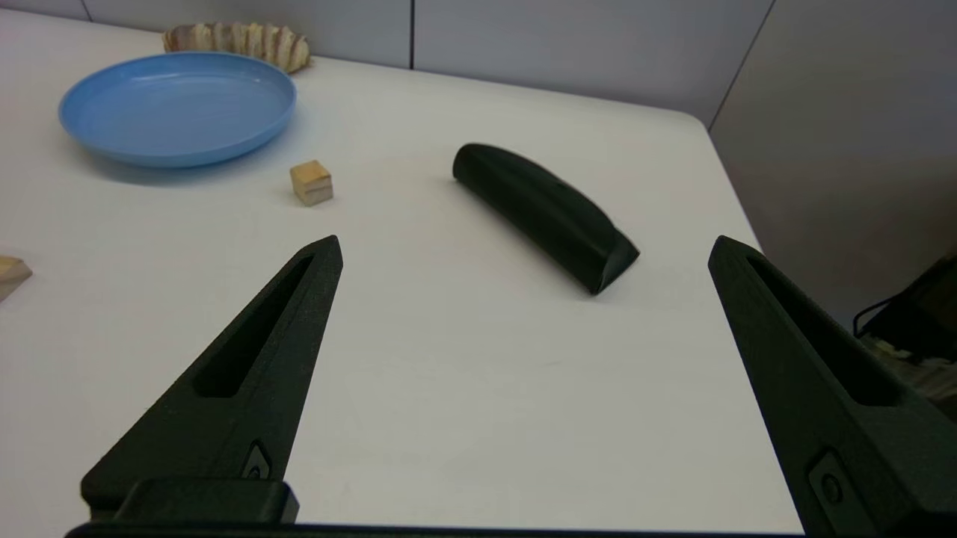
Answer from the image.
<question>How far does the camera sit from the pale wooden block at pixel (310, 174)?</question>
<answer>410 mm</answer>
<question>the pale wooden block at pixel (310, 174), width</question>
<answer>32 mm</answer>
